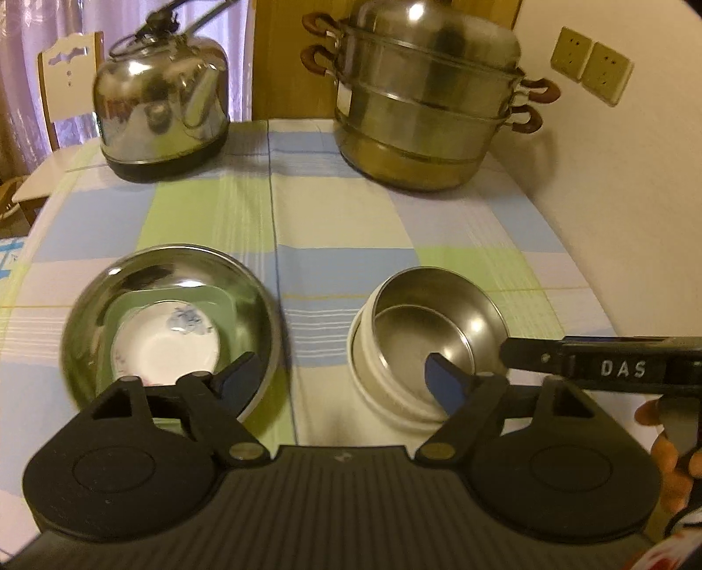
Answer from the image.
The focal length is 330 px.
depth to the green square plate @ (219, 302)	30.3 centimeters
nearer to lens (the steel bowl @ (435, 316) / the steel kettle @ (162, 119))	the steel bowl
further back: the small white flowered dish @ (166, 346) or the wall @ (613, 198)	the wall
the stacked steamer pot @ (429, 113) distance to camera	36.5 centimeters
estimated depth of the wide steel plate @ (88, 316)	24.5 centimeters
